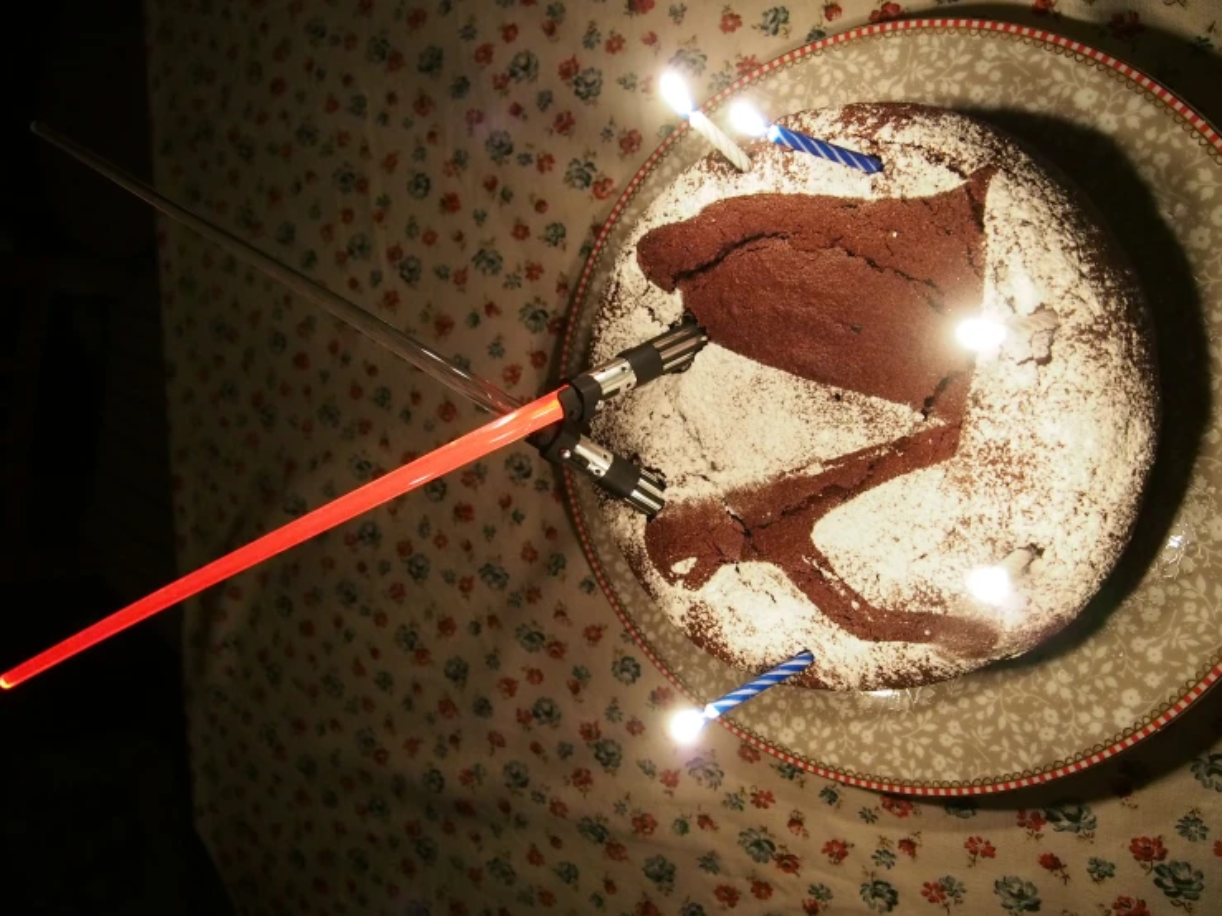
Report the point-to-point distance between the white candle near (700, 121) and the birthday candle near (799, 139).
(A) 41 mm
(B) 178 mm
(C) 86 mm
(A)
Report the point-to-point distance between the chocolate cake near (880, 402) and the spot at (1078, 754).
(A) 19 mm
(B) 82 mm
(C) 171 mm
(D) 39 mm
(C)
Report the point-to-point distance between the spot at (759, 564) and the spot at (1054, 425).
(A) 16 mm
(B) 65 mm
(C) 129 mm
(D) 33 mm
(C)
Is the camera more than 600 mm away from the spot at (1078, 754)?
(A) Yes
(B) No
(B)
